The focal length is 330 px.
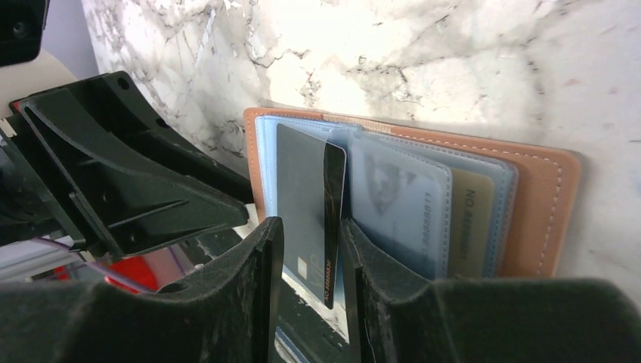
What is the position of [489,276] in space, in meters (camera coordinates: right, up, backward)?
(0.054, -0.030, -0.105)

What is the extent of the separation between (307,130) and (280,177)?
1.48 inches

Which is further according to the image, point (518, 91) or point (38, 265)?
point (38, 265)

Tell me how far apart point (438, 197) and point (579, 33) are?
0.180 ft

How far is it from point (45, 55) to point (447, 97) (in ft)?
0.798

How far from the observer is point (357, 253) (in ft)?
0.325

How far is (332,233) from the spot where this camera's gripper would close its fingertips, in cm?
1.1

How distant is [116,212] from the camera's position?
18.8cm

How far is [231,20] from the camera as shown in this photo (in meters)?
0.195

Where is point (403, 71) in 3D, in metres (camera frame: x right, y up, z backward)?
(0.029, 0.041, -0.118)

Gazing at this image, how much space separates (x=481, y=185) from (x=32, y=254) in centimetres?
81.9

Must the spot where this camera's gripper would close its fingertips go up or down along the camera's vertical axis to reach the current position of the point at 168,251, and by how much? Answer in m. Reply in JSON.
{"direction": "down", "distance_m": 0.089}

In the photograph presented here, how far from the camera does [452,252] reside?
112 millimetres

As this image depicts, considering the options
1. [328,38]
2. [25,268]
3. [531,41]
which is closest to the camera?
[531,41]

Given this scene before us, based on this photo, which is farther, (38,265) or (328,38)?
(38,265)

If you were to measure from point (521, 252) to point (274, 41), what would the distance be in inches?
5.76

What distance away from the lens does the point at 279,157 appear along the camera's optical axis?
17.6 cm

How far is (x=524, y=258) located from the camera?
0.100 meters

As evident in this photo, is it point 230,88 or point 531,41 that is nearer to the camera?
point 531,41

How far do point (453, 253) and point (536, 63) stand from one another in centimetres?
6.3

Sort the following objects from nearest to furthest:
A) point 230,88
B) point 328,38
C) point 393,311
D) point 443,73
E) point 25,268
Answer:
1. point 393,311
2. point 443,73
3. point 328,38
4. point 230,88
5. point 25,268

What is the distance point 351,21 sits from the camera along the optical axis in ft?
0.424

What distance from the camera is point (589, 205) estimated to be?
0.286 ft

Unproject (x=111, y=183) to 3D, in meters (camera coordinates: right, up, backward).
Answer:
(-0.119, 0.000, -0.183)

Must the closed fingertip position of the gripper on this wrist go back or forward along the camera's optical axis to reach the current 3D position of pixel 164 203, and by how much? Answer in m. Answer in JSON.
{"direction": "forward", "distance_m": 0.039}

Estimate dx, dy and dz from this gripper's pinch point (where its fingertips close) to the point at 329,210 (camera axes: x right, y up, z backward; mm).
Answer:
(8, 6, -2)

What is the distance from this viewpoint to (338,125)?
14.2 centimetres
